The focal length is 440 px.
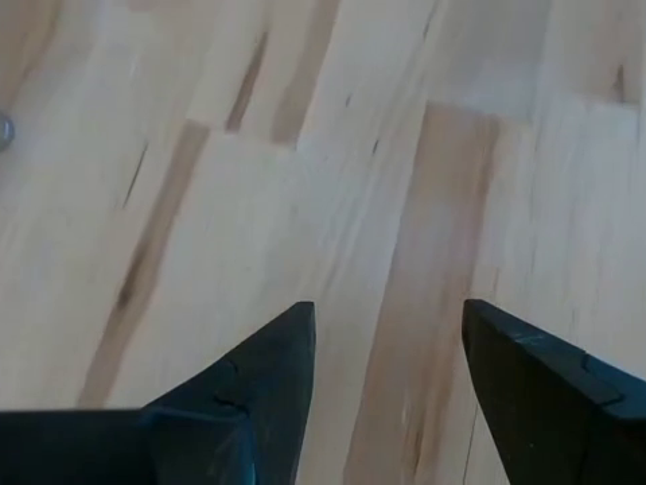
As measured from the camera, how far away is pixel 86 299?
15.0 cm

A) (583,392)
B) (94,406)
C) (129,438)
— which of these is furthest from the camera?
(94,406)

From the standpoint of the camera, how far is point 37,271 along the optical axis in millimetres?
152

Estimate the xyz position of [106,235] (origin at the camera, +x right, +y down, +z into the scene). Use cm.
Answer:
(-7.5, -0.3, 15.5)

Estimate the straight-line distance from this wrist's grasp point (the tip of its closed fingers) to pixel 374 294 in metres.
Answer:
0.043

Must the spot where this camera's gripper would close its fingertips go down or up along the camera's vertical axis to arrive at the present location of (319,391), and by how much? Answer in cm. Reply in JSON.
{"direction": "down", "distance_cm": 3.0}

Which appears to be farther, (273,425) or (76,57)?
(76,57)

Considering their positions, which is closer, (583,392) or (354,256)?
(583,392)

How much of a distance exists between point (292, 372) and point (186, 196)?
0.321 feet

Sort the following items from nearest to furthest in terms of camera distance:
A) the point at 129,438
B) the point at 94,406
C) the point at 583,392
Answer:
the point at 129,438 < the point at 583,392 < the point at 94,406

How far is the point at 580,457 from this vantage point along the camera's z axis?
0.192ft

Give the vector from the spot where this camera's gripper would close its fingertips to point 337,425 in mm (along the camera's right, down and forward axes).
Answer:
(-13, 40, 32)

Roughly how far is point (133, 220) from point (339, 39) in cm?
10.6

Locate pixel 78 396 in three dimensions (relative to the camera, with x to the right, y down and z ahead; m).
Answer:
(-0.077, 0.049, 0.142)

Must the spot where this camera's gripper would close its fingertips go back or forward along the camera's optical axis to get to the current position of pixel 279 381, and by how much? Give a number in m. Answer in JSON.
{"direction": "back", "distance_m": 0.035}

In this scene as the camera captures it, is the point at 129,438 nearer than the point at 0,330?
Yes

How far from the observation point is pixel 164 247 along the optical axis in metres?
0.154

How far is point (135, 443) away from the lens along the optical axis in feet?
0.121

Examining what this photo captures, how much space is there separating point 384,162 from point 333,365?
76 millimetres

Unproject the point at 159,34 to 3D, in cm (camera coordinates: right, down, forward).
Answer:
(-6.4, -8.2, 17.6)

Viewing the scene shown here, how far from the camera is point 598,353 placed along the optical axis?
0.480 ft

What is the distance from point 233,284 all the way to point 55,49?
11.7 cm

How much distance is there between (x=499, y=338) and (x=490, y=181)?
95mm

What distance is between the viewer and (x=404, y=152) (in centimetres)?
16.5

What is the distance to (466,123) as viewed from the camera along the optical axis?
0.168 meters

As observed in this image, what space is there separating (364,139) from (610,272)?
104 millimetres

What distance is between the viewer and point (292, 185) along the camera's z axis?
16.1 centimetres
